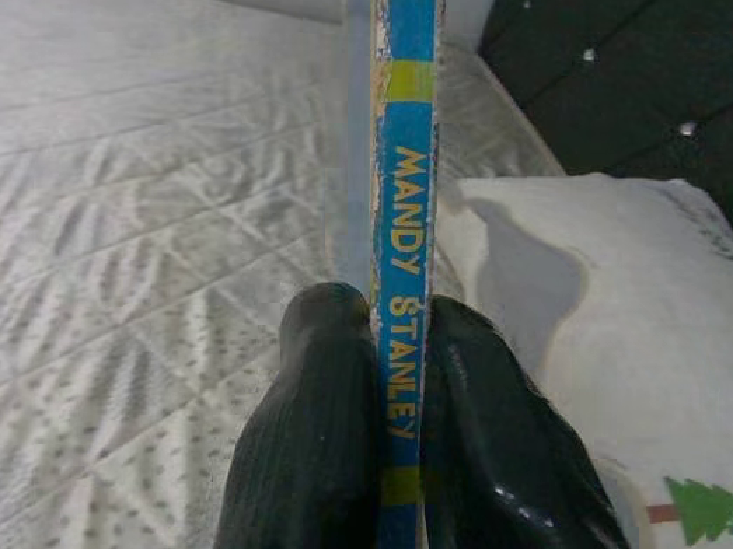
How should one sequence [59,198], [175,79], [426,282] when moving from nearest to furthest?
[426,282] → [59,198] → [175,79]

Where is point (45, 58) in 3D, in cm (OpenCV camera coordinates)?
(-47.3, -31.9, 82.9)

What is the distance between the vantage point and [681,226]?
1.892 ft

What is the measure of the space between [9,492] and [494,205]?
0.513 meters

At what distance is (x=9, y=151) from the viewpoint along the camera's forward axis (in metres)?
0.650

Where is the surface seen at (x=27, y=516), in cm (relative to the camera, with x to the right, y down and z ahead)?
(-22.7, 16.2, 37.5)

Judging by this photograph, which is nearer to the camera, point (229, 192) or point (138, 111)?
point (229, 192)

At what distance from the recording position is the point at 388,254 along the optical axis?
2.97 inches

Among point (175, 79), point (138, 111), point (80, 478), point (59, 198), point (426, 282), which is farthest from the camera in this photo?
point (175, 79)

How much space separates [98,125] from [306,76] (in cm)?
40.1

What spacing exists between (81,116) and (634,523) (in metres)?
0.758

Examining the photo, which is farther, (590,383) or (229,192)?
(229,192)

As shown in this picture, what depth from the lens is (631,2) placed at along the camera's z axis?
871 millimetres

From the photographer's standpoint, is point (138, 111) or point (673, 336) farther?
point (138, 111)

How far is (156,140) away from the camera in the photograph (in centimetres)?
74.6

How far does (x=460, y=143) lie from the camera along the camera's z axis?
0.977 metres

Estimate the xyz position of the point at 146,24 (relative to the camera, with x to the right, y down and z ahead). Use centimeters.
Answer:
(-39.2, -44.6, 100.8)

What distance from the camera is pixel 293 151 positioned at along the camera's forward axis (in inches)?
32.19

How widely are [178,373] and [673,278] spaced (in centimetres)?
43.6

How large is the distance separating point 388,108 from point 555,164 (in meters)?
1.000

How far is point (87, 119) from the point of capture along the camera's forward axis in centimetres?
74.0

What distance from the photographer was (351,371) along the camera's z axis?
71 mm

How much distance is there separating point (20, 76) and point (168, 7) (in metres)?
0.407
